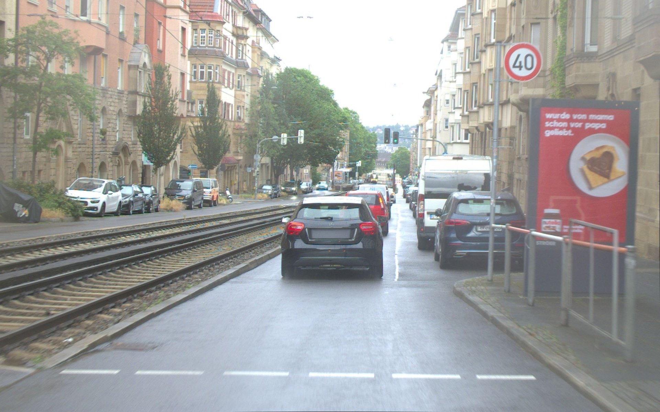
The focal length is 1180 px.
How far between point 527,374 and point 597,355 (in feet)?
2.57

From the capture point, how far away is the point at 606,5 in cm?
3537

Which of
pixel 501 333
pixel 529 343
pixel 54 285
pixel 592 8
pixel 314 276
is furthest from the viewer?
pixel 592 8

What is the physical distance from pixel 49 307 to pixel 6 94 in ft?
104

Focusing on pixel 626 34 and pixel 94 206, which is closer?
pixel 626 34

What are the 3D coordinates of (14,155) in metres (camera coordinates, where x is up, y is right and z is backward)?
(2.04, -13.91, -52.33)

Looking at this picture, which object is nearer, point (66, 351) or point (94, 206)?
point (66, 351)

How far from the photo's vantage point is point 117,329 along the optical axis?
12924 mm

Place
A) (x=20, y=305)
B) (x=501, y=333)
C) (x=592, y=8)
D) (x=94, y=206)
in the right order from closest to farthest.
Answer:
(x=501, y=333)
(x=20, y=305)
(x=592, y=8)
(x=94, y=206)

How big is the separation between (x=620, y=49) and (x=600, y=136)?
16.7 metres

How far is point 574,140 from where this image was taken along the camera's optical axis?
49.8ft

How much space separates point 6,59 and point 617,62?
2892cm

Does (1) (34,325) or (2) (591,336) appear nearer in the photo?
(2) (591,336)

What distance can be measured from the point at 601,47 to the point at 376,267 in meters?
15.8

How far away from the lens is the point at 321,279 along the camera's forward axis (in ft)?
64.0

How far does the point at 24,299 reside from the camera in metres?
15.6

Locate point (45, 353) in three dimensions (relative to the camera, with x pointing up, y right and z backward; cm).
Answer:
(-143, -267, -1112)

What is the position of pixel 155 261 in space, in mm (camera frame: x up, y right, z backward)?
(-1189, -3430, -23431)

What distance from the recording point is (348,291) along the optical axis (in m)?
17.0

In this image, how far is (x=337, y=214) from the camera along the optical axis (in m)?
19.5

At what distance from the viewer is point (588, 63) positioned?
1311 inches

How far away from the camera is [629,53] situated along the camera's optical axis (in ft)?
98.2

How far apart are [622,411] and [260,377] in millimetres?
2950
